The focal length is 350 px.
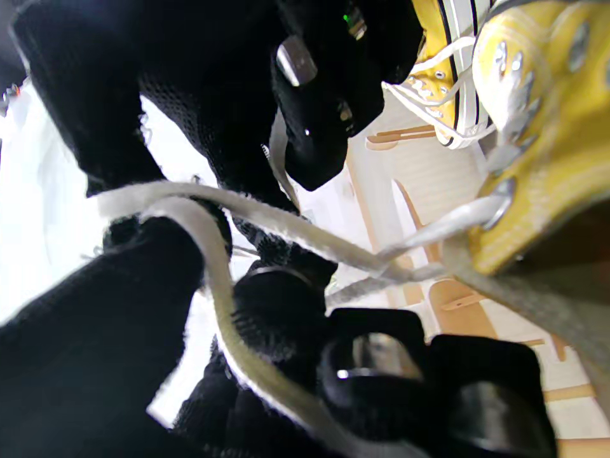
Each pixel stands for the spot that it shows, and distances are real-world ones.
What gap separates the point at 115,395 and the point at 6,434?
18 mm

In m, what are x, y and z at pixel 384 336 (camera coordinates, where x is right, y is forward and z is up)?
(0.021, 0.090, -0.028)

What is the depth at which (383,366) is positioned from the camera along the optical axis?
8.2 centimetres

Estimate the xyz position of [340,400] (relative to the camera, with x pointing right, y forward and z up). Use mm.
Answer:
(8, 79, -40)

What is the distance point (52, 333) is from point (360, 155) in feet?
1.594

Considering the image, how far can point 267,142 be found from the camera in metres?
0.123

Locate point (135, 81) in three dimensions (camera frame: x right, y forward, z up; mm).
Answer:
(-50, 103, 44)

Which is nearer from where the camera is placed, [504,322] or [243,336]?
[243,336]

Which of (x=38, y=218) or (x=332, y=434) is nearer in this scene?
(x=332, y=434)

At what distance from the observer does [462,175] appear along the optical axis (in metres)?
0.458

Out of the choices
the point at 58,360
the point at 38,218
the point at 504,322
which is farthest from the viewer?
the point at 38,218

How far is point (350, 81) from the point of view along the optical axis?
0.102m

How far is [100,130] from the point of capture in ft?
0.309

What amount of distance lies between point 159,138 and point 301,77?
0.680 metres

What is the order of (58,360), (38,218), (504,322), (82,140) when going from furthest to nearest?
(38,218) > (504,322) > (82,140) > (58,360)

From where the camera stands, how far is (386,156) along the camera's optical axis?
0.504 meters

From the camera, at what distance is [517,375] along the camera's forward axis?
0.085m

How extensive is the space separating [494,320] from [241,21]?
388mm

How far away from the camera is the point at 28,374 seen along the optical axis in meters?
0.063

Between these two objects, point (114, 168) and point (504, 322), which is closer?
point (114, 168)

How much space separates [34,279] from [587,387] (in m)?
0.916

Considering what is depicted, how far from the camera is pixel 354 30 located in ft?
0.332

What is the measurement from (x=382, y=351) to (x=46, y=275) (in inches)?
32.63
